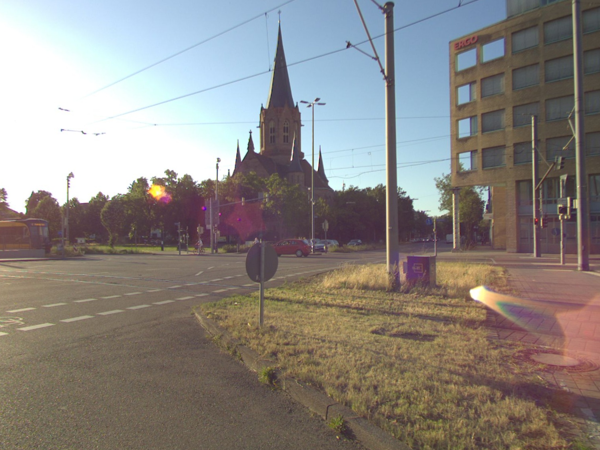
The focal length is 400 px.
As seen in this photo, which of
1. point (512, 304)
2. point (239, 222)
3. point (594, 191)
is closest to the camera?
point (512, 304)

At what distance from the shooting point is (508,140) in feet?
132

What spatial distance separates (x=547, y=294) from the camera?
960cm

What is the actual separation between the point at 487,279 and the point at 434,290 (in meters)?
2.40

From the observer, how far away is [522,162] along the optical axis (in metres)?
39.5

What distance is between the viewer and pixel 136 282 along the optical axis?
41.7 ft

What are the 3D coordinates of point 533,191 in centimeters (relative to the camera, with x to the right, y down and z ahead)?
(2322, -325, 4158)

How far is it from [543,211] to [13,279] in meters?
41.5

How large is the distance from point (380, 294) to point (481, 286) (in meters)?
2.59

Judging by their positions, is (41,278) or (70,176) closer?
(41,278)

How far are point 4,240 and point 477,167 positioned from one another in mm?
43380

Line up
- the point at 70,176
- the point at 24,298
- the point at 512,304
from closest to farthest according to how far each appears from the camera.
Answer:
the point at 512,304
the point at 24,298
the point at 70,176

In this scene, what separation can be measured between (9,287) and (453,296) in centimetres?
1219

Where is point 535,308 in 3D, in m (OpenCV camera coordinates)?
(4.53, 1.57, 8.04)

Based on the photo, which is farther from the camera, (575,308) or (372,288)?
(372,288)

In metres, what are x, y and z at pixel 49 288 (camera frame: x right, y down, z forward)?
(-7.39, 1.82, 11.28)

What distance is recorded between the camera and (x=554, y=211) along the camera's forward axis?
38.2 m

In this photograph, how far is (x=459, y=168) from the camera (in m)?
44.2

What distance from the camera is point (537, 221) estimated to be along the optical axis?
4152cm

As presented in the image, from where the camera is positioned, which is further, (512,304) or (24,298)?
(24,298)

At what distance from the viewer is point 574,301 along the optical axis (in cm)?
858

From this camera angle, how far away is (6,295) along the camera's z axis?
9.52m

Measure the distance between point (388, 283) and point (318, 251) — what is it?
73.7ft
